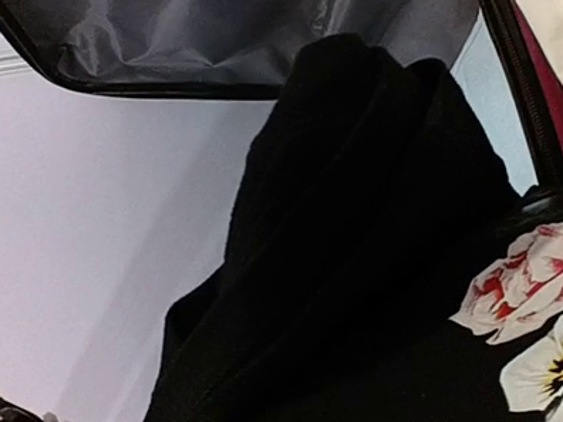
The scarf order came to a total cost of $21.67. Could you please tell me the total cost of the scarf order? $21.67
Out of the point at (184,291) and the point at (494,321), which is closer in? point at (494,321)
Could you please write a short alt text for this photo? Dark fabric lies bunched up near a zippered item on a pale surface.
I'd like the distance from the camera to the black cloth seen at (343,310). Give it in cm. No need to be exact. 13
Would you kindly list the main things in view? Black cloth, floral-printed item, zippered item with grey lining, pale surface
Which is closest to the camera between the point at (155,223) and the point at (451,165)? point at (451,165)
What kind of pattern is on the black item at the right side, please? Pink and white flowers
